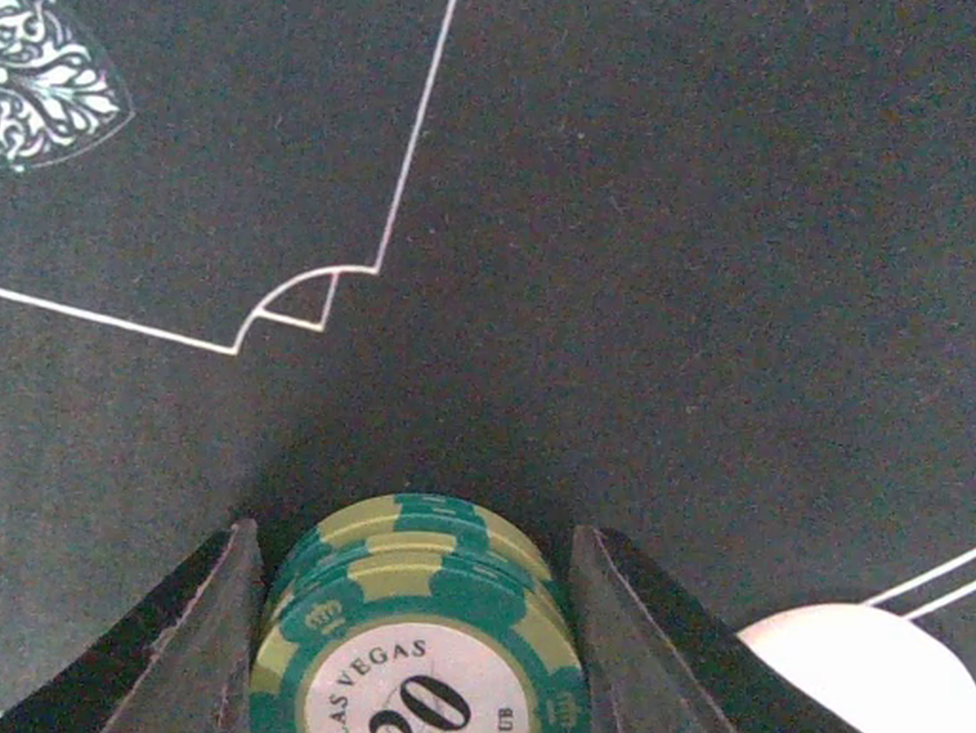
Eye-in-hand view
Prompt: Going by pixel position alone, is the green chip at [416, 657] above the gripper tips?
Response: no

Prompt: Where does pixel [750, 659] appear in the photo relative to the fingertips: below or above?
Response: below

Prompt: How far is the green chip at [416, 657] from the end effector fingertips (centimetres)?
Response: 1.5 centimeters

